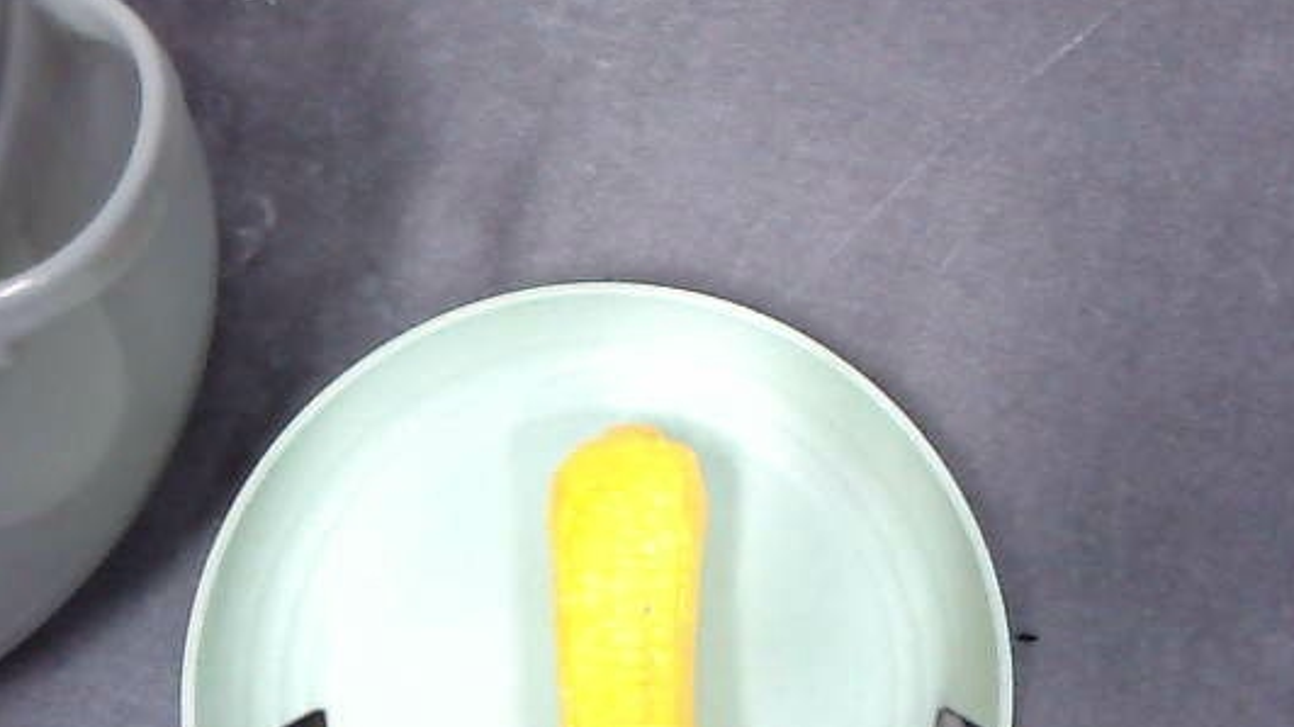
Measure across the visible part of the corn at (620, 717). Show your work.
True size ~ 3.0 cm
Edge pixels: (563, 717), (691, 717)
Size in the image = 691 - 563 = 128 px
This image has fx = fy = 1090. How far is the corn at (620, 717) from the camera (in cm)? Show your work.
Depth = focal length * true size / size in the image = 1090 * 3.0 / 128 = 25.5 cm
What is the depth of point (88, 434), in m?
0.25
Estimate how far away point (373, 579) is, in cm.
30.0
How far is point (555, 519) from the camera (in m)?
0.27
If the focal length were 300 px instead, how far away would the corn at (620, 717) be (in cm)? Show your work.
Depth = focal length * true size / size in the image = 300 * 3.0 / 128 = 7.0 cm
